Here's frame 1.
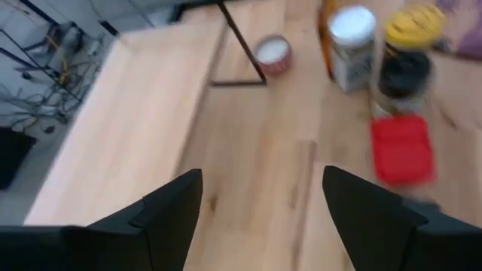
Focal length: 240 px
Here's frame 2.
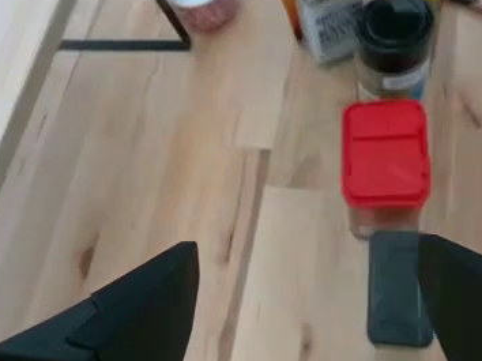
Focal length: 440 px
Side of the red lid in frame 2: right.
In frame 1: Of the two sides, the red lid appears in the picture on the right.
